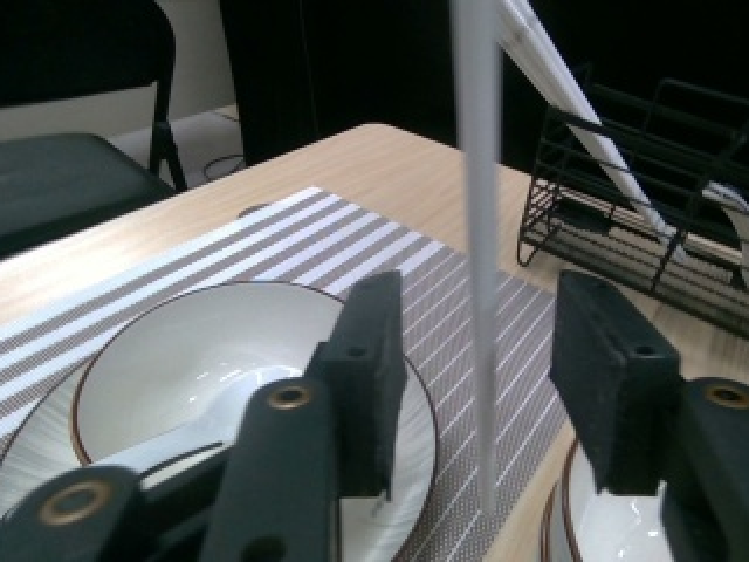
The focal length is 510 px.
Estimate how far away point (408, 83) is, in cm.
126.9
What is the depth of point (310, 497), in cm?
5.3
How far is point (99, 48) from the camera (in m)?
0.702
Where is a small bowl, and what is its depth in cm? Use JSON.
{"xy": [235, 331], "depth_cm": 24.4}
